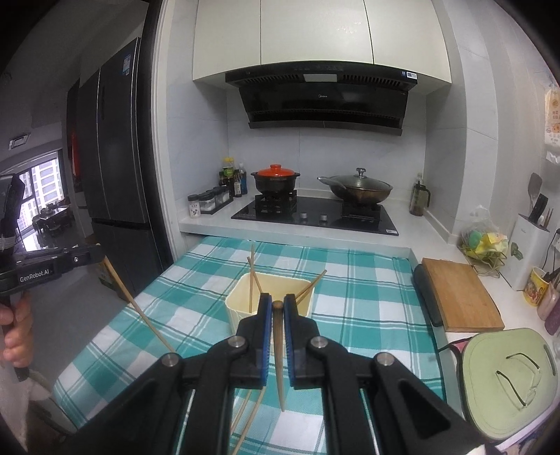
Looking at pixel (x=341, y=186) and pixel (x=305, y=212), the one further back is pixel (x=305, y=212).
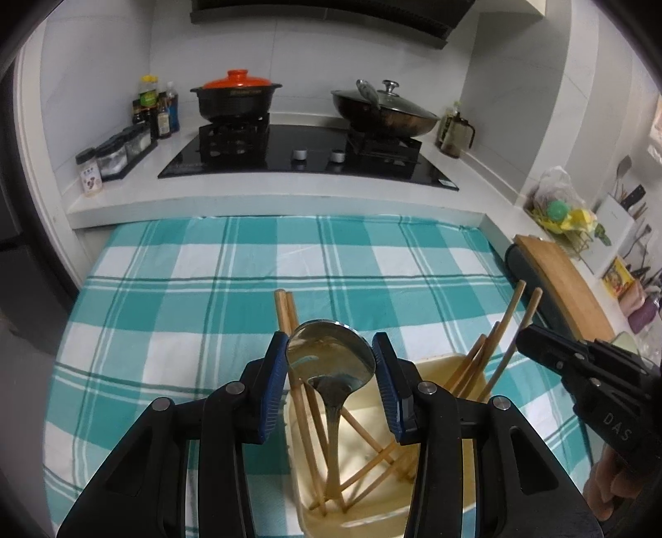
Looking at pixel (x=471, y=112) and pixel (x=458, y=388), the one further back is pixel (x=471, y=112).
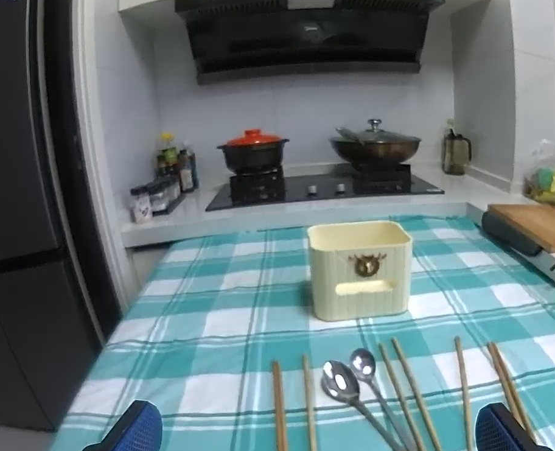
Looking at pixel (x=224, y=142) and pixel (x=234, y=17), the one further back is pixel (x=224, y=142).
